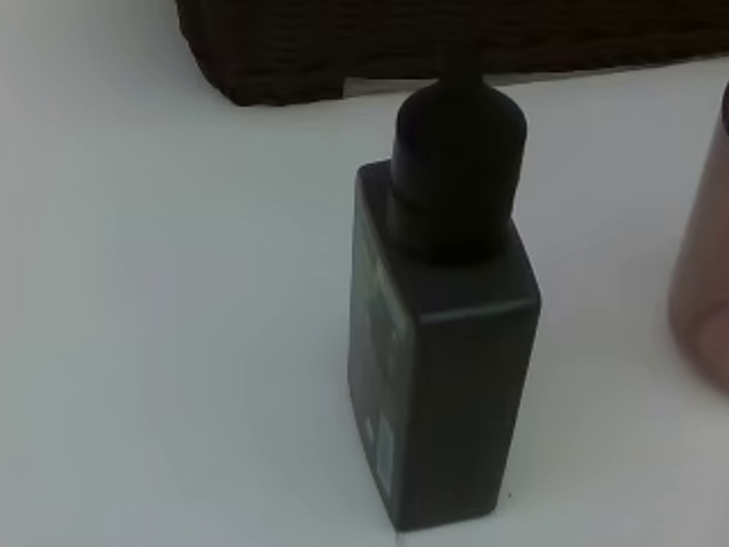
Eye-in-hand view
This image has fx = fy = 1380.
The difference in camera distance, point 493,76 minus point 516,343, is 20.4 centimeters.
The difference in camera distance, point 325,28 minus point 369,291, is 13.6 centimeters.
The scene depth at point 507,194 is 35.0 centimeters.
In terms of distance to the camera, between point 546,282 and point 455,296 the larger belongs to point 546,282.
